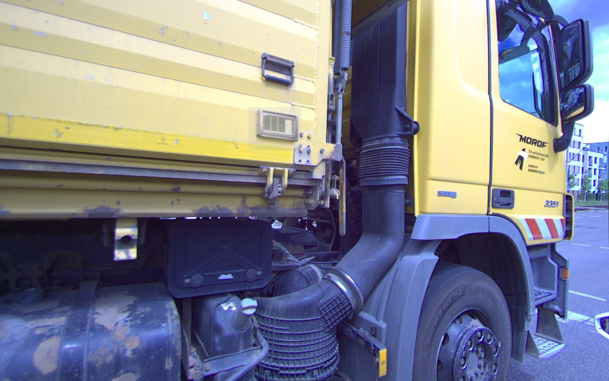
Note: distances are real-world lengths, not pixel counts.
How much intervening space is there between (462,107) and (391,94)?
357 mm

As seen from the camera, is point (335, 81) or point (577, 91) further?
point (577, 91)

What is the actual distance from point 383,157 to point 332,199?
2.53ft

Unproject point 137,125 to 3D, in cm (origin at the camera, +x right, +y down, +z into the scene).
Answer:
(-65, -25, 120)

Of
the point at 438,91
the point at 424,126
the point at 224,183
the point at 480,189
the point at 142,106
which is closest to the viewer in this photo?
the point at 224,183

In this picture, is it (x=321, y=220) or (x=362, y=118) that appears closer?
(x=362, y=118)

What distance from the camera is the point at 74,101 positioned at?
1063mm

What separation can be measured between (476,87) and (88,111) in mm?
1797

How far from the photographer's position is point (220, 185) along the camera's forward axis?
110cm

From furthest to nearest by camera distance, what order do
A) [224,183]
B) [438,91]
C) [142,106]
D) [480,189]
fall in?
[480,189], [438,91], [142,106], [224,183]

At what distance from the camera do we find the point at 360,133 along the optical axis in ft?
6.48

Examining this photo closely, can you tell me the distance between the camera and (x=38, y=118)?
102cm

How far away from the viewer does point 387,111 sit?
171 centimetres

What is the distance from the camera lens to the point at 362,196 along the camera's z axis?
1.85m

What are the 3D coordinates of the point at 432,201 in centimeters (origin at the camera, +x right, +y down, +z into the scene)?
(64, 4, 160)

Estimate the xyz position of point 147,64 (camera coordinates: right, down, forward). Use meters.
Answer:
(-0.62, -0.48, 1.21)

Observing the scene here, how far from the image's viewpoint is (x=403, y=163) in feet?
5.22

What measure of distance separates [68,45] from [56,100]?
19 cm

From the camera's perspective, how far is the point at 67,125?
3.44 feet

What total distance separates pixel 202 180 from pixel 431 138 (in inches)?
41.4

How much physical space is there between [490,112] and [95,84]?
197 centimetres

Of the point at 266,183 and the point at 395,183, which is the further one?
the point at 395,183

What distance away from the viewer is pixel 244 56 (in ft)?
3.58
